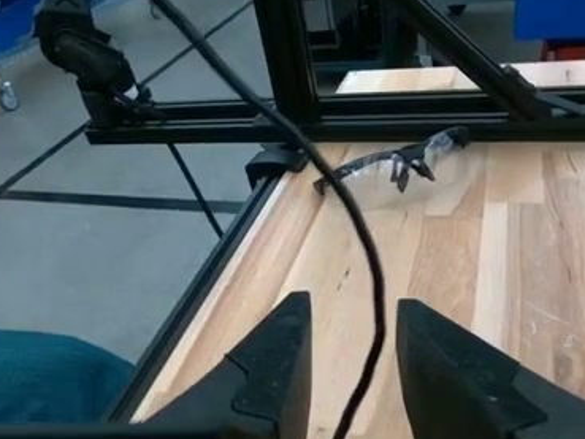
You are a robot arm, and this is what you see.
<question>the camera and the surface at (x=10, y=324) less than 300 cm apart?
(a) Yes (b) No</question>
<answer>(a)</answer>
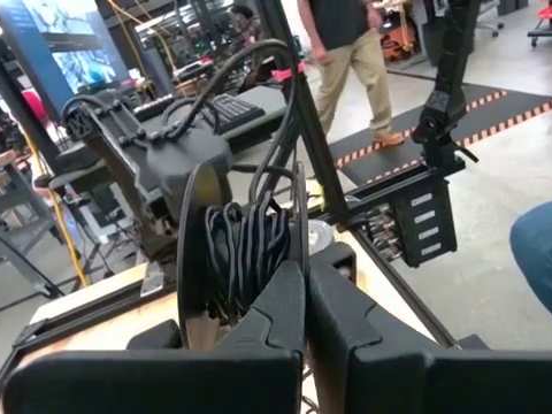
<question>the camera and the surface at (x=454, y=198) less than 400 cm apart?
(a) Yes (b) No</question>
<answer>(a)</answer>
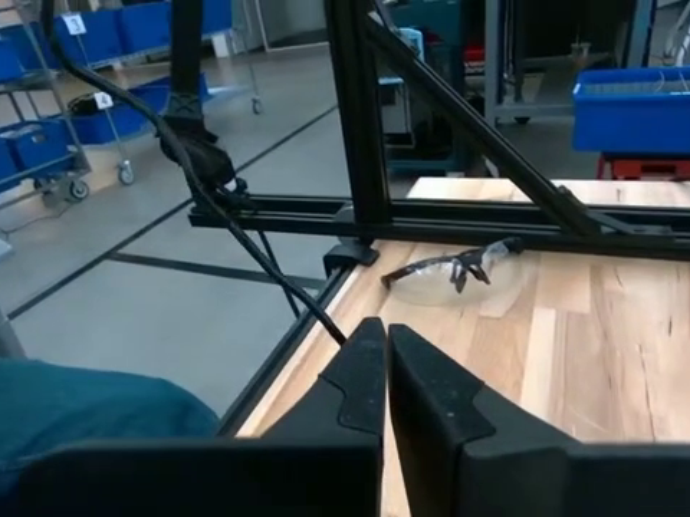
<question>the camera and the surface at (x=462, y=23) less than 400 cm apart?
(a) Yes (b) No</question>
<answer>(a)</answer>
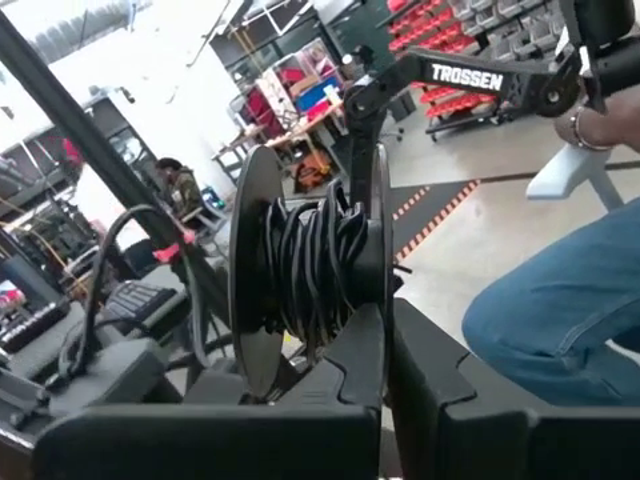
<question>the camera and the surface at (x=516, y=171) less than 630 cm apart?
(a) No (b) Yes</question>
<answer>(b)</answer>
